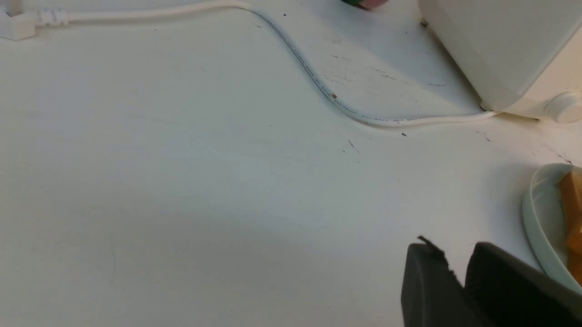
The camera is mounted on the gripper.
Q1. How much distance separates the camera from point (x=97, y=293)? Tell me briefly.
A1. The photo places point (x=97, y=293) at a depth of 18.0 centimeters.

Q2. Distance of point (x=491, y=93) from the lens? Tell me briefly.
A2. The distance from the camera to point (x=491, y=93) is 40.5 centimeters.

Q3. Okay, point (x=178, y=223) versus point (x=544, y=117): which one's closer to the camera? Answer in a sentence.
A3. Point (x=178, y=223) and point (x=544, y=117) differ in depth, and the closer of them is point (x=178, y=223).

Q4. Which is the more distant of point (x=309, y=20) and point (x=418, y=158)? Answer in a sentence.
A4. Of point (x=309, y=20) and point (x=418, y=158), the more remote from the camera is point (x=309, y=20).

Q5. Find the distance between point (x=491, y=93) and point (x=418, y=158). Tell me briefly.
A5. Straight-line distance, point (x=491, y=93) to point (x=418, y=158): 13.5 centimeters.

